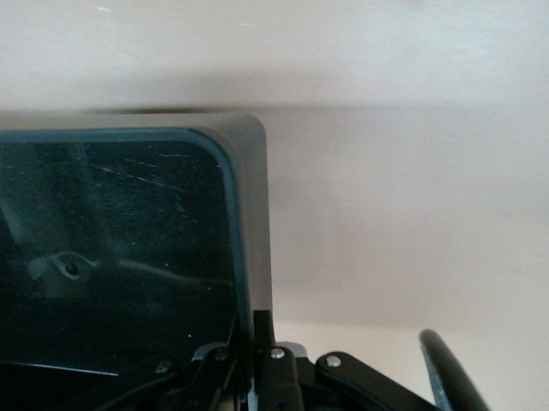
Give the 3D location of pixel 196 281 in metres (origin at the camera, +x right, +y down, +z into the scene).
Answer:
(-0.055, 0.051, 0.226)

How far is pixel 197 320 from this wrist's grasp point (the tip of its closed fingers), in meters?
0.09

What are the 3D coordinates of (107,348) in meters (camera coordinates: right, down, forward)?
(-0.130, 0.109, 0.253)

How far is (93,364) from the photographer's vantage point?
25.9 centimetres

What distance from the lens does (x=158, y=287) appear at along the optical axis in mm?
231

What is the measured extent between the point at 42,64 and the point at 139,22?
117 mm

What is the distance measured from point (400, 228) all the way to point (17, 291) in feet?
1.13

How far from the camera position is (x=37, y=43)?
32.6cm

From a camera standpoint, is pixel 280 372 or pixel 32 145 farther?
pixel 32 145

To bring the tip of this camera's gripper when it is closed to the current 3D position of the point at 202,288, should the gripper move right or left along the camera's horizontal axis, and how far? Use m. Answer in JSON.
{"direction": "left", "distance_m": 0.040}

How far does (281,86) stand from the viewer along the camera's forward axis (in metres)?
0.31

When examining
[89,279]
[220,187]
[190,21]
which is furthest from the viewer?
[190,21]

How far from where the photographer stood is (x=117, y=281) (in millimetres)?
234

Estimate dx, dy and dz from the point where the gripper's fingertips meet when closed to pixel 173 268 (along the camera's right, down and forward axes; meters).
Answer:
(-0.059, -0.018, 0.061)

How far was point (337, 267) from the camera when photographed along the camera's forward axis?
384 mm

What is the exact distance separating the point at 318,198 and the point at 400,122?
10.9 cm

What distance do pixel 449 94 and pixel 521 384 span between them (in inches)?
15.04

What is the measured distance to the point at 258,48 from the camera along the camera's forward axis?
0.990 feet

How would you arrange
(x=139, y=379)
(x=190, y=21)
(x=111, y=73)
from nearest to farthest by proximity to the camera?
(x=139, y=379) < (x=190, y=21) < (x=111, y=73)

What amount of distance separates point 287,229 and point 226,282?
0.16 m

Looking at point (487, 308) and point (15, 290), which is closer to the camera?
point (15, 290)

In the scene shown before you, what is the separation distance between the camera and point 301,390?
0.10m

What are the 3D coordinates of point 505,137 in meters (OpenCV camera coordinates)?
(0.212, -0.064, 0.304)

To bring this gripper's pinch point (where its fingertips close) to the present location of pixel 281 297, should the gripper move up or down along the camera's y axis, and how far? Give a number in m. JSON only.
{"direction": "down", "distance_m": 0.053}

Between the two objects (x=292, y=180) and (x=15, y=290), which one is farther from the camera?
(x=292, y=180)

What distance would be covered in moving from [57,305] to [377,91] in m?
0.32

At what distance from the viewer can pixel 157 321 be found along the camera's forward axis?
9.46 inches
